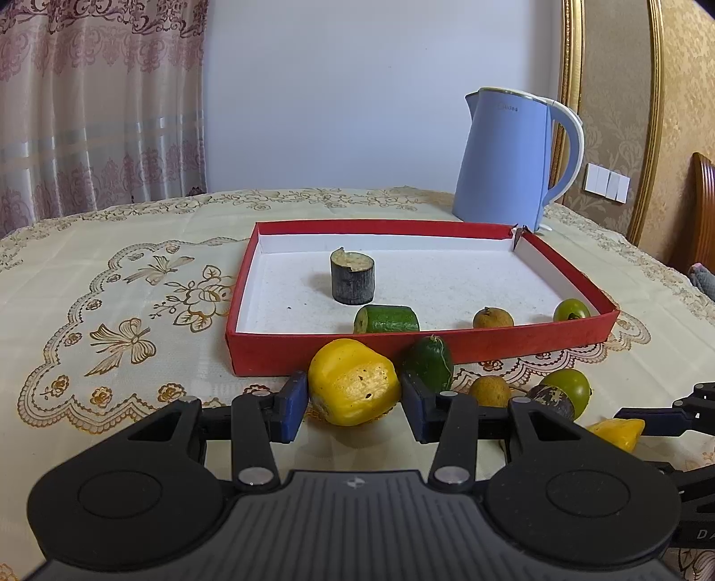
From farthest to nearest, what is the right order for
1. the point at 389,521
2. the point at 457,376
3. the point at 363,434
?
the point at 457,376
the point at 363,434
the point at 389,521

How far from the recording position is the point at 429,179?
3.541 ft

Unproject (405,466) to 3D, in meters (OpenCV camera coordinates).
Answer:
(0.025, 0.083, 0.149)

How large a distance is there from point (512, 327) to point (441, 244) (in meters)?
0.186

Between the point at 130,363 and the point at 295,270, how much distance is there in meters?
0.174

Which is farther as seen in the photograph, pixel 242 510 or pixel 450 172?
pixel 450 172

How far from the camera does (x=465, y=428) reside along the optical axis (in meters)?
0.079

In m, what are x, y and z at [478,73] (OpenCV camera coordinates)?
(0.390, -0.705, 0.828)

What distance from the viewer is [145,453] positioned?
62 mm

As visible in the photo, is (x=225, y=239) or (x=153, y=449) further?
(x=225, y=239)

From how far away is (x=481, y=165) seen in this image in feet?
1.505

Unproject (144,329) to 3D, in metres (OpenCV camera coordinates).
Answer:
(-0.161, 0.024, 0.219)

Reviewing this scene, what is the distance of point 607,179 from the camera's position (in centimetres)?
77.4

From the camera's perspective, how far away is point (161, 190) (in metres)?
1.021

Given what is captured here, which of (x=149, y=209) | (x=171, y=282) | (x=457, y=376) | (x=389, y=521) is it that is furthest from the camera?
(x=149, y=209)

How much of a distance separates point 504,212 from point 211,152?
44.26 inches

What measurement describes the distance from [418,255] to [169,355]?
0.873 feet

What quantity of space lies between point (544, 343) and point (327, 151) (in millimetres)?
1045

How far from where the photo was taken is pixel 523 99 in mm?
382

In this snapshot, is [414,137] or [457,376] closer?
[457,376]

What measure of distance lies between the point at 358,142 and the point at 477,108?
0.675 m

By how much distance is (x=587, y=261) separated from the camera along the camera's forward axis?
16.58 inches

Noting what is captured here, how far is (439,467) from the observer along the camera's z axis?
6.4cm
